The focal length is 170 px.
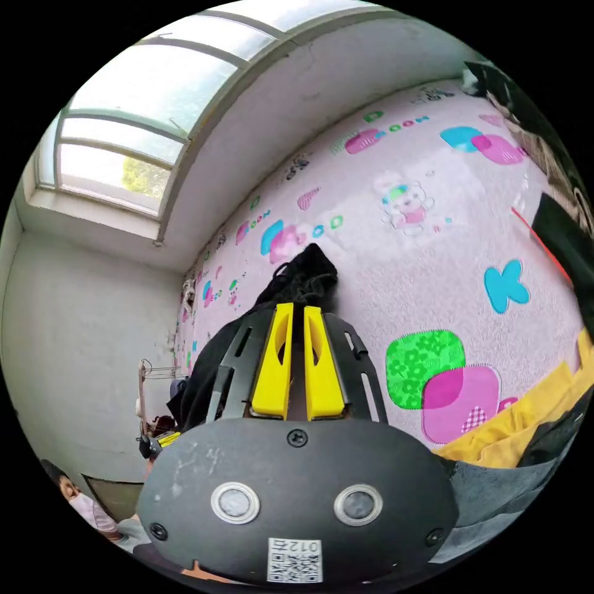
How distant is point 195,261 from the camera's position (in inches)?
84.72

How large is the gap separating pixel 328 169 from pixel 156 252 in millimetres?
2366

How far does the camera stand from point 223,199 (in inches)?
51.74

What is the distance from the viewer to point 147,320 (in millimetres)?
1958

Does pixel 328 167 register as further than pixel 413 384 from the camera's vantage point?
Yes

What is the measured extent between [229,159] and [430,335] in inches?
59.77

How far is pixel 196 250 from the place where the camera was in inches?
77.52

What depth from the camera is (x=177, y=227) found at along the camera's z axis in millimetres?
1530

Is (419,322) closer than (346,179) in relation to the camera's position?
Yes

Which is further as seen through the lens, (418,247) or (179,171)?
(179,171)

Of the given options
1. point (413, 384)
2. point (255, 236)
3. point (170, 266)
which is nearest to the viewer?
point (413, 384)

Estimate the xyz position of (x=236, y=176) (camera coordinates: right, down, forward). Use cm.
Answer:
(-47.5, -99.7, 111.8)

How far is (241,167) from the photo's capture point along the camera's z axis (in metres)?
1.044

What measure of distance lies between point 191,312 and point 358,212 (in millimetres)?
1938

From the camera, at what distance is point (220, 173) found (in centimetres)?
106.0

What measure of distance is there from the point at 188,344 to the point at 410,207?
2.141 meters

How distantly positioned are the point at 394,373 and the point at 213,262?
1669 millimetres

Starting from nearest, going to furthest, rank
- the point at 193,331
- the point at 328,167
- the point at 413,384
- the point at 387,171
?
the point at 413,384 < the point at 387,171 < the point at 328,167 < the point at 193,331

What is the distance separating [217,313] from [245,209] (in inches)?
34.50

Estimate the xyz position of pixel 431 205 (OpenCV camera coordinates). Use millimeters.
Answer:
(401, -289, 377)

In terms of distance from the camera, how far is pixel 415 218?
1.349 ft

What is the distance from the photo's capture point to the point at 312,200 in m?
0.745

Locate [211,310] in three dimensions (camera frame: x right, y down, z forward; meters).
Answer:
(-0.700, 0.060, 1.329)
